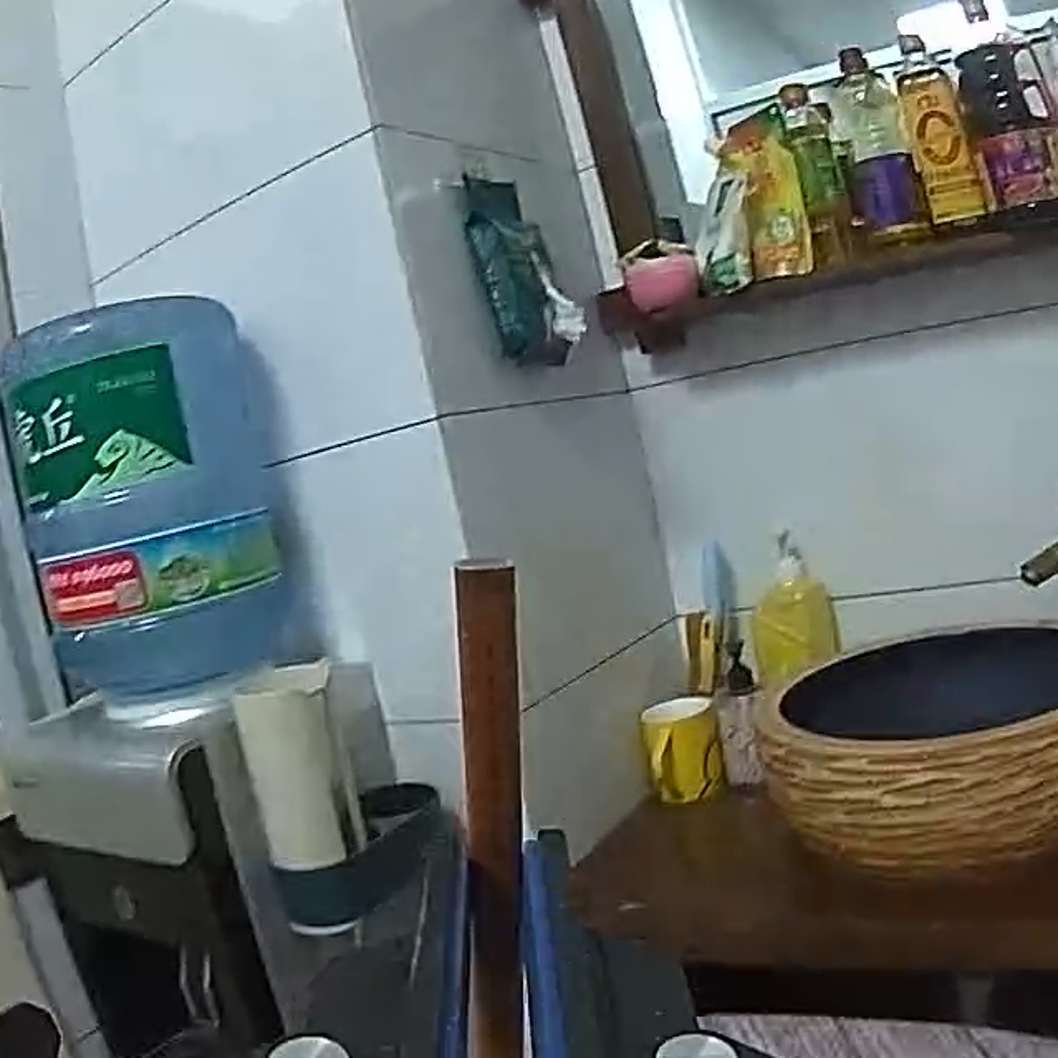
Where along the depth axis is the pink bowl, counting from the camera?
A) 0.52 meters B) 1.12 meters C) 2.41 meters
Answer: B
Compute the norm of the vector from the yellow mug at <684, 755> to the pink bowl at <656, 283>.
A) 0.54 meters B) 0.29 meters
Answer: A
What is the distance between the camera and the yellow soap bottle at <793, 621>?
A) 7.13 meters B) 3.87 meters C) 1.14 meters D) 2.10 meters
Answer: C
